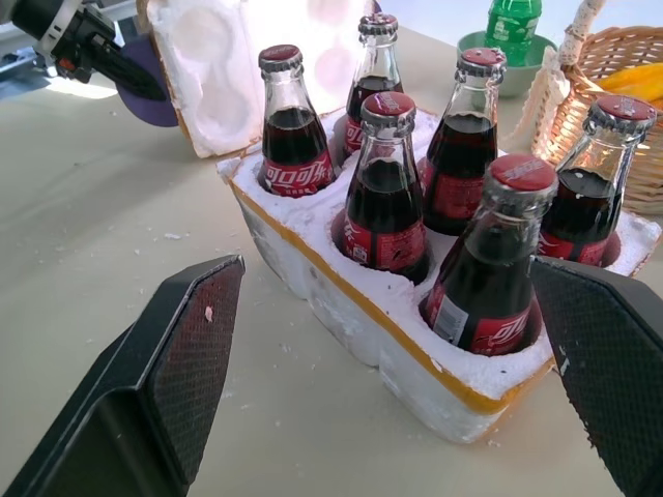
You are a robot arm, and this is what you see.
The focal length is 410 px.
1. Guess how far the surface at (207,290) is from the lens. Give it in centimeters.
7.9cm
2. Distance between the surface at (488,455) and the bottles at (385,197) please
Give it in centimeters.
17.8cm
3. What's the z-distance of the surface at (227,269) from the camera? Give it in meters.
0.091m
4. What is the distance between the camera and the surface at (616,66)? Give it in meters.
0.445m
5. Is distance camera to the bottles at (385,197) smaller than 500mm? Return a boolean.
true
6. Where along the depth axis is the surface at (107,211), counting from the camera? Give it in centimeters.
45.8cm
